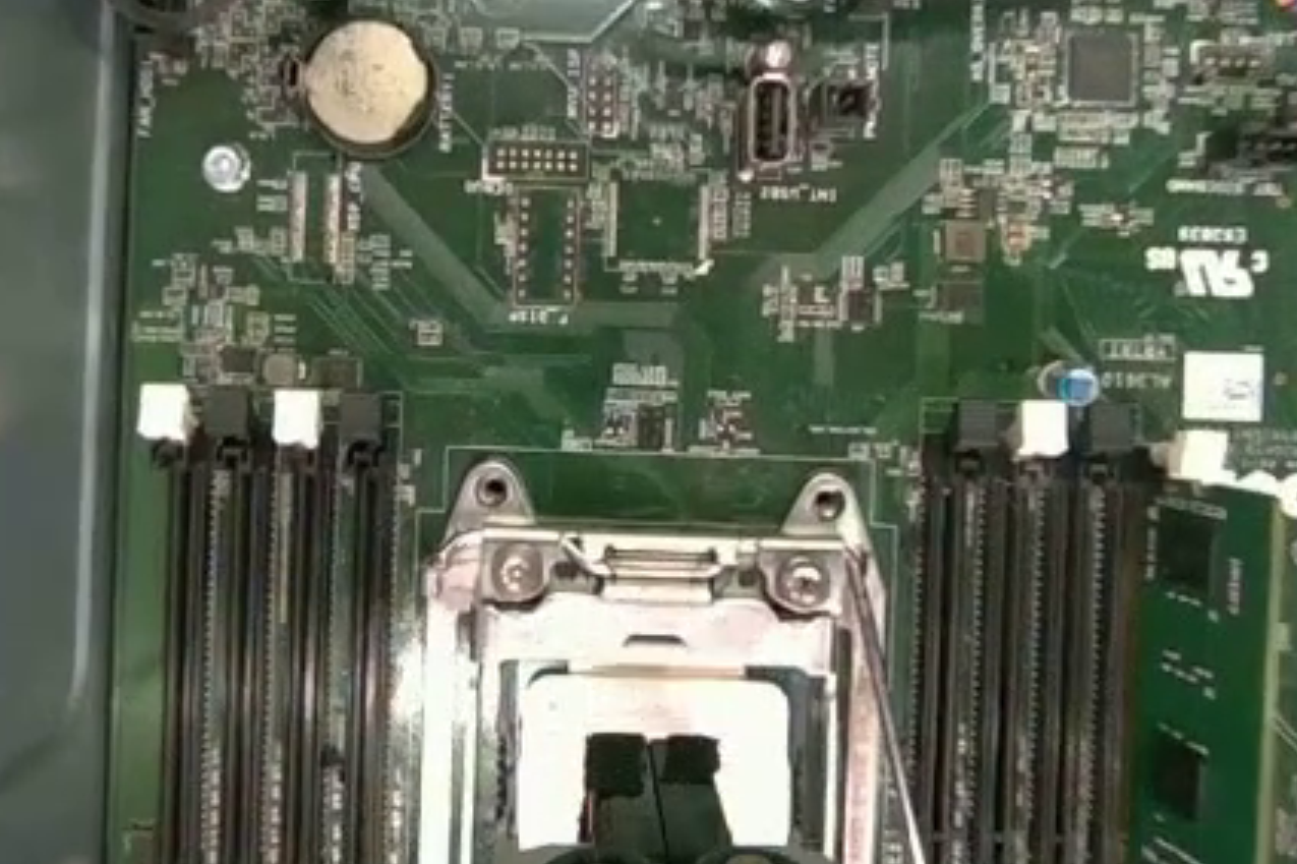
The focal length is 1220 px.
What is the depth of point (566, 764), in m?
0.20
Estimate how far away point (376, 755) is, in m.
0.20
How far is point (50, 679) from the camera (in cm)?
18.5
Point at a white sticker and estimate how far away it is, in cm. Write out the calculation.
Pixel: (1219, 380)
Edges: (1182, 387), (1261, 387)
Span in pixels = 1261 - 1182 = 79 px
True span: about 1.4 cm
Distance = focal length * true span / span in pixels = 1220 * 1.4 / 79 = 21.6 cm
